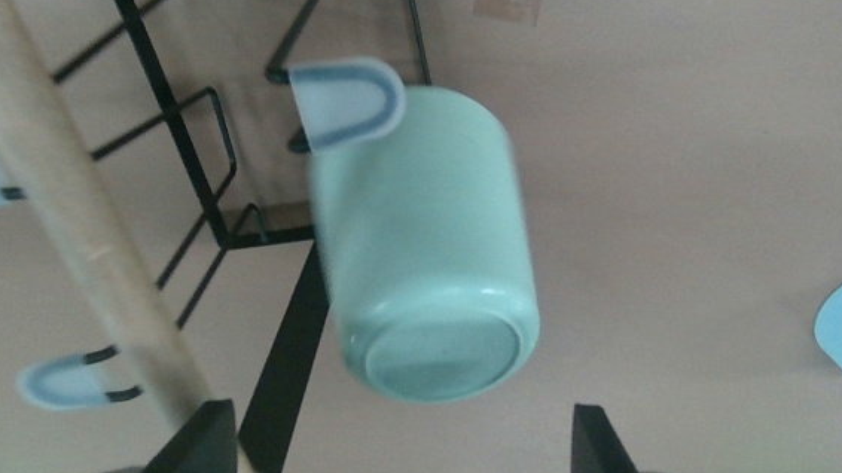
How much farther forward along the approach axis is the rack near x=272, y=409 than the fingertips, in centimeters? Approx. 2.4 cm.
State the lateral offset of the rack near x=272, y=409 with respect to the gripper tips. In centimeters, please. About 4.6 cm left, I think.
